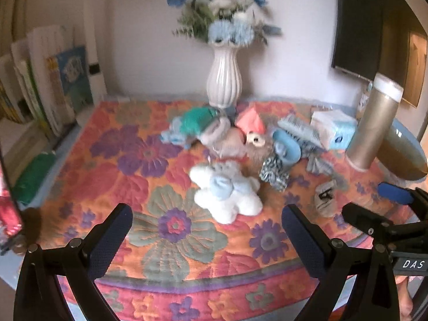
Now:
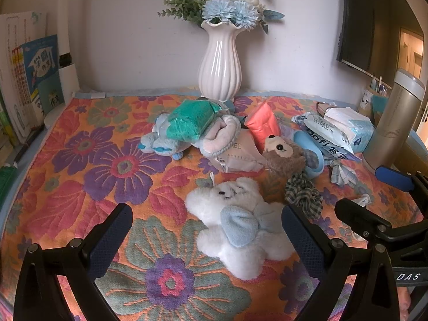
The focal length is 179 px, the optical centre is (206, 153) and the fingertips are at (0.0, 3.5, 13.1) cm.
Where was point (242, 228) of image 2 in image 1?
[221, 187]
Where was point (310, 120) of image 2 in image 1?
[285, 120]
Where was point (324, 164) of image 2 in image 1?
[301, 156]
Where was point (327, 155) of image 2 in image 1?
[304, 149]
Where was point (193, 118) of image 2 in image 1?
[196, 120]
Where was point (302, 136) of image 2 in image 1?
[281, 133]
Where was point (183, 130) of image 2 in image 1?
[190, 128]
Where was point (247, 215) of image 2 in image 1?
[226, 180]
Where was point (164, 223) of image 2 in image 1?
[175, 188]
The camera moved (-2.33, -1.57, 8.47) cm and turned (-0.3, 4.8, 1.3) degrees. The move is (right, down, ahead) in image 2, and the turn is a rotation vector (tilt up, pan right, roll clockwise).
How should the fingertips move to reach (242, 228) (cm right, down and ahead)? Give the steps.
Same point in image 1: (221, 187)
Lens distortion: too large to triangulate
Estimated depth ≈ 11.8 cm
Right of the camera ≈ 2.6 cm
Down from the camera ≈ 5.4 cm
Offset = (right, down, depth) - fingertips = (2.6, 5.4, 11.8) - (0.0, 3.5, 13.1) = (2.6, 1.9, -1.3) cm
Is that point where the fingertips would close? maybe
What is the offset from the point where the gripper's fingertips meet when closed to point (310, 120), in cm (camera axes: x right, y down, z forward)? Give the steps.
Same point in image 1: (285, 120)
Lens distortion: too large to triangulate
Estimated depth ≈ 18.2 cm
Right of the camera ≈ 12.2 cm
Down from the camera ≈ -3.8 cm
Offset = (right, down, depth) - fingertips = (12.2, -3.8, 18.2) - (0.0, 3.5, 13.1) = (12.2, -7.3, 5.1) cm
Is that point where the fingertips would close? no
